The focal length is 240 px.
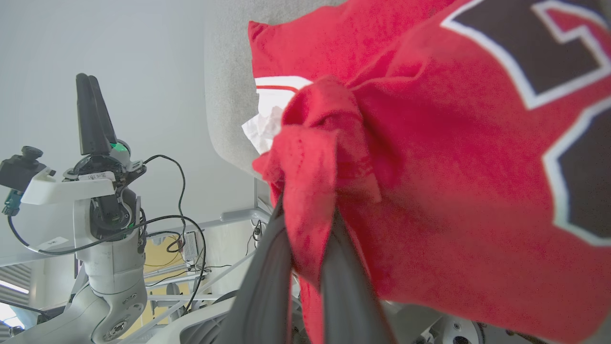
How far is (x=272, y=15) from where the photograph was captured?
0.250 m

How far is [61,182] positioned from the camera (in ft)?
0.742

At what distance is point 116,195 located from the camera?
285 millimetres

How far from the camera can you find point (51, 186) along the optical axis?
22.1 cm

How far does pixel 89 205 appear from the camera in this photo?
27.8 cm

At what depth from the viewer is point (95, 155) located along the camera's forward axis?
0.242 m

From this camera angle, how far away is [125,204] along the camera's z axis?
29.7 cm

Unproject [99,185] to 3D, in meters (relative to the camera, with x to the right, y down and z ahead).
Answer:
(-0.213, 0.017, 0.235)

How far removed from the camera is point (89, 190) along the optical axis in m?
0.232

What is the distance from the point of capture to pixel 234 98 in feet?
1.266
